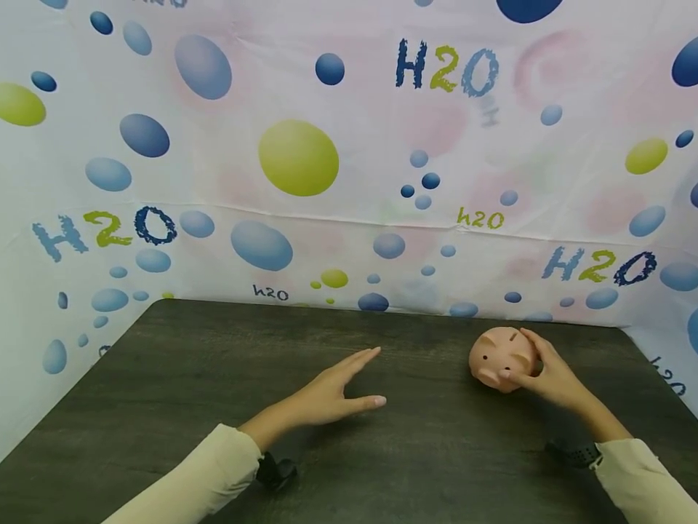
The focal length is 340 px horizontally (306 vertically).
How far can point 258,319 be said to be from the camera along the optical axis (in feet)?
2.36

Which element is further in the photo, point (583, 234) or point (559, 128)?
point (583, 234)

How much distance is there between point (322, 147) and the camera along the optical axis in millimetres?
518

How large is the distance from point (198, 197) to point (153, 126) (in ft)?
0.43

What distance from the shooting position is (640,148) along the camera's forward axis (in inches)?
18.10

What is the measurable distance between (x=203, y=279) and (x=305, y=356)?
295 mm

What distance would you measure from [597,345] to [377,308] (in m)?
0.46

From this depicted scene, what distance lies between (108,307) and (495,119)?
0.80 m

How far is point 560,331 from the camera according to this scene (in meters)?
0.69

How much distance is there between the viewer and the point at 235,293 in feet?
2.53

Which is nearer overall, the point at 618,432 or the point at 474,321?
the point at 618,432

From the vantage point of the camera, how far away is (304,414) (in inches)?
16.37

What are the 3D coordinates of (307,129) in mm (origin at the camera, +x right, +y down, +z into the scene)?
(-60, -214, 504)

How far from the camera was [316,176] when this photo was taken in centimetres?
54.9

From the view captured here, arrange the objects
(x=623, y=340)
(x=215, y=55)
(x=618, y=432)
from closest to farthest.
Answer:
(x=618, y=432) < (x=215, y=55) < (x=623, y=340)

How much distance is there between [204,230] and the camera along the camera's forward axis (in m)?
0.67

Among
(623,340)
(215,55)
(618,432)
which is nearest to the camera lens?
(618,432)

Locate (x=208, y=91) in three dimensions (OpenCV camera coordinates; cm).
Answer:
(-18.9, -25.6, 48.2)

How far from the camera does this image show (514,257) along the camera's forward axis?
0.60 metres

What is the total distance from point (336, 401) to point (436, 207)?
364 mm

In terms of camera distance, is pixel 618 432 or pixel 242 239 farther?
pixel 242 239

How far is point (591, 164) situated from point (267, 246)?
56.7 centimetres

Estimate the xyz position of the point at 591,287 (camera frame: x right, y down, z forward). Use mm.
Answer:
(468, 54, 621)
